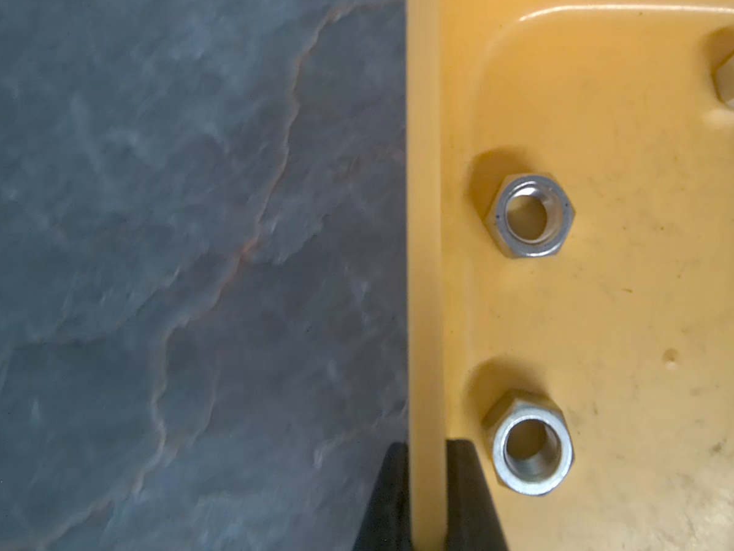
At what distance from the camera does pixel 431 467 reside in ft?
0.223

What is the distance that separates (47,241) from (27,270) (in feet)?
0.036

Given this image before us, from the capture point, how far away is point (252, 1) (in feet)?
0.467

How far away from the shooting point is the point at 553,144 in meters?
0.122

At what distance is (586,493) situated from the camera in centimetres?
12.2

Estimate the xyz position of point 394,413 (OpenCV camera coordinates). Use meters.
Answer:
(0.010, 0.041, 0.137)

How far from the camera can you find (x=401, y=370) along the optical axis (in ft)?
0.448

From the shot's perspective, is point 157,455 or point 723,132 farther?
point 157,455

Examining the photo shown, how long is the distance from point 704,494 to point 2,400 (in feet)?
0.742

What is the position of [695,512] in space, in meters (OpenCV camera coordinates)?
(0.101, 0.068, 0.119)

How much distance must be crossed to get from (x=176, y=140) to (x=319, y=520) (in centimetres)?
12.6

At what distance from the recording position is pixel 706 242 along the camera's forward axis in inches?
4.64

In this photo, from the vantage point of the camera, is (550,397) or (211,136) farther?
(211,136)

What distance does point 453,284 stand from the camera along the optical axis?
126mm

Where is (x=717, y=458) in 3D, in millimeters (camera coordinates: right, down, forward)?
(109, 53, 118)

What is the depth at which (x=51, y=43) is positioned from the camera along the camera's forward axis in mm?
152

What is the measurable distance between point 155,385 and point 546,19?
6.70 inches

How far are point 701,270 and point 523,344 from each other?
2.45 inches

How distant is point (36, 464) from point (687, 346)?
0.695 ft

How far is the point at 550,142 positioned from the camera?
0.400 ft

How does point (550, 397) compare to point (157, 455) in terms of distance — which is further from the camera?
point (157, 455)
